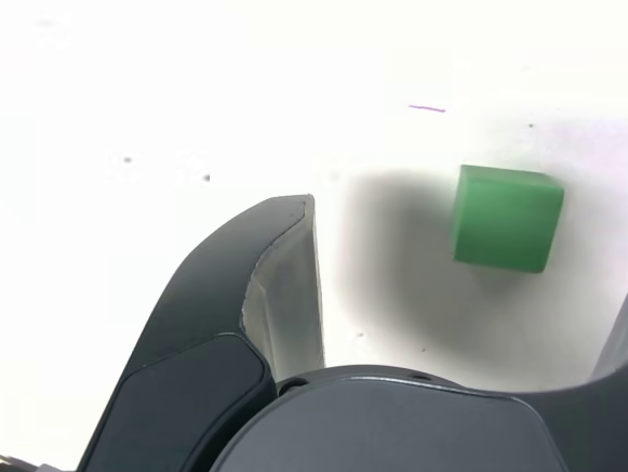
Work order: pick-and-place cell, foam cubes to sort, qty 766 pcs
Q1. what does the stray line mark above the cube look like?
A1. It's a short, thin purple streak.

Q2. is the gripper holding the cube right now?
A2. No, it isn't

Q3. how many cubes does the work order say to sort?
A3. 766 pcs

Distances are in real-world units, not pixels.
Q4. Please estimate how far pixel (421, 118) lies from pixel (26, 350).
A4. Around 14.7 in.

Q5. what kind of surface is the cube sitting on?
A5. A plain white surface

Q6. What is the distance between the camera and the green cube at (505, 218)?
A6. Around 7.4 in.

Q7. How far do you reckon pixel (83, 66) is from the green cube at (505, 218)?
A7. Around 10.2 in.

